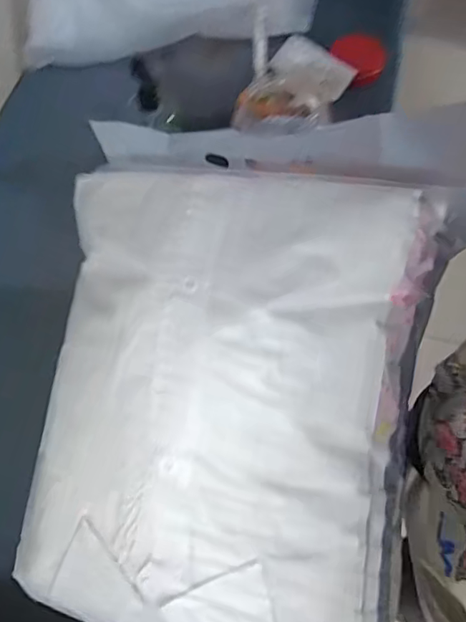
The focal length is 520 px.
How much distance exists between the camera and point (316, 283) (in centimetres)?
30.3

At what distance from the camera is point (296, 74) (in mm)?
796

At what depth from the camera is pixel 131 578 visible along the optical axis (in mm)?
328

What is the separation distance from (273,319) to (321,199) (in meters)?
0.078

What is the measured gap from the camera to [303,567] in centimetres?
32.4

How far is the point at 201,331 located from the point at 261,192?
97 millimetres

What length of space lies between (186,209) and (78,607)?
10.93 inches

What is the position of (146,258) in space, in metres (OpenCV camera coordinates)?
(-0.055, -0.033, 0.322)

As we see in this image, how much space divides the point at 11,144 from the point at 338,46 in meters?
0.533

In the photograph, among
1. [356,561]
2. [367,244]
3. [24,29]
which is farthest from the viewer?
[24,29]

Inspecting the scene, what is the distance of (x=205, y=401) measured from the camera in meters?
0.306

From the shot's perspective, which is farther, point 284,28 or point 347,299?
point 284,28

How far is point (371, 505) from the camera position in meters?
0.344

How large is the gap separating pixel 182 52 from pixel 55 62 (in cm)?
20.8

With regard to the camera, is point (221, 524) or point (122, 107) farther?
point (122, 107)

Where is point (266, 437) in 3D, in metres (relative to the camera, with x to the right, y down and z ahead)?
(0.019, 0.073, 0.308)

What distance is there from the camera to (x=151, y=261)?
0.320 m

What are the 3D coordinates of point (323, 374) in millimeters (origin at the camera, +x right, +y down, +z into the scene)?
(52, 36, 310)

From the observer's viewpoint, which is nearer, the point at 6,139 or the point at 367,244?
the point at 367,244

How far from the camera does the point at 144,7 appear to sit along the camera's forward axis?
71.3 centimetres

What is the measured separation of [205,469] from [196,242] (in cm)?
13.5

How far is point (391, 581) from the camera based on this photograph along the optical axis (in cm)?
37.7

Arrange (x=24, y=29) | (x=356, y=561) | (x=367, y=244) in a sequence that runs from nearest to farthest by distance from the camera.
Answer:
(x=367, y=244), (x=356, y=561), (x=24, y=29)
